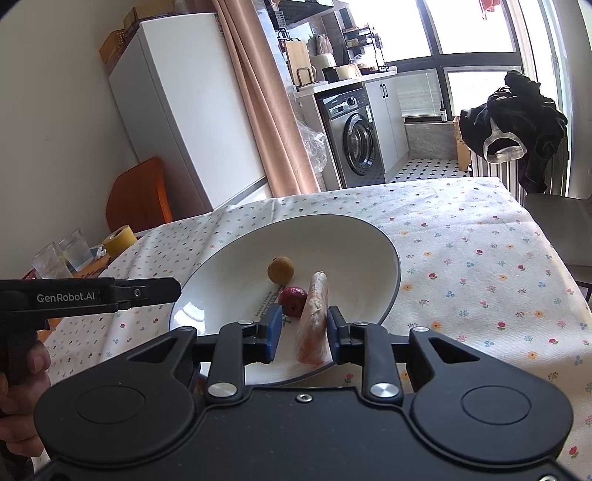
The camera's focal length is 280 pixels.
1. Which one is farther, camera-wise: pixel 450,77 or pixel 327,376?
pixel 450,77
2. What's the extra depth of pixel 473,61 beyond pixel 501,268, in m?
roughly 1.46 m
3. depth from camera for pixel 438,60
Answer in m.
roughly 1.86 m
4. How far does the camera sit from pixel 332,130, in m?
roughly 1.55 m
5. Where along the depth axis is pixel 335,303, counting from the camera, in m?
roughly 0.23 m
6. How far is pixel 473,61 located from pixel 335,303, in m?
roughly 2.61 m
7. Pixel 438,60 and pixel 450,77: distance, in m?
roughly 0.19 m
